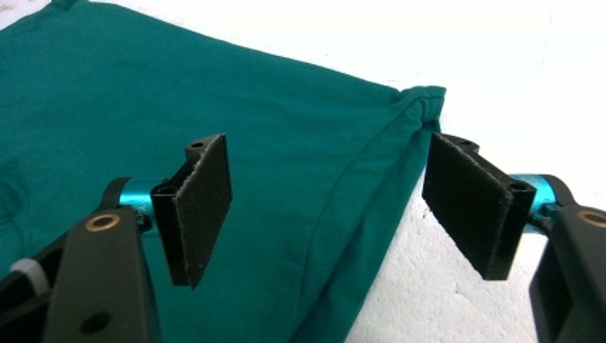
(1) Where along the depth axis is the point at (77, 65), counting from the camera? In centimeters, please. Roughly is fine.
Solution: I'd say 24 centimeters.
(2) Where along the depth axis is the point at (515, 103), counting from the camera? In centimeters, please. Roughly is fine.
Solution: I'd say 20 centimeters.
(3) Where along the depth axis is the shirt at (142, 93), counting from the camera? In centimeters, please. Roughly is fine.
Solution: I'd say 21 centimeters.
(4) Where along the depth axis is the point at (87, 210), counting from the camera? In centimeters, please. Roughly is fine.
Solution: I'd say 16 centimeters.
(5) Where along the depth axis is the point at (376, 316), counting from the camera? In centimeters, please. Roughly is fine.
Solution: I'd say 13 centimeters.
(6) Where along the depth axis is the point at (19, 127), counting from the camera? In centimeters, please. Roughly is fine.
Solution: I'd say 20 centimeters.
